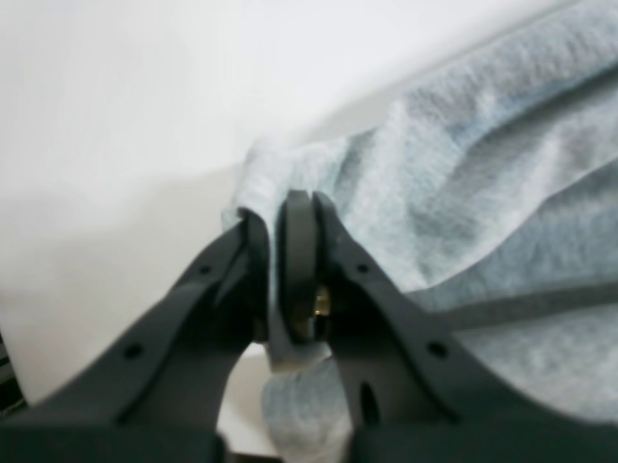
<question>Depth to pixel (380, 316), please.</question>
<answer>7.4 cm</answer>
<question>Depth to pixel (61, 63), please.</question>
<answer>25.6 cm</answer>
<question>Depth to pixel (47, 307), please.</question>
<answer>30.6 cm</answer>
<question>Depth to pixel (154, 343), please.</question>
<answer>6.3 cm</answer>
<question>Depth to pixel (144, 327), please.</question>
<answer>6.6 cm</answer>
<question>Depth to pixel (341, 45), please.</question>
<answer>18.5 cm</answer>
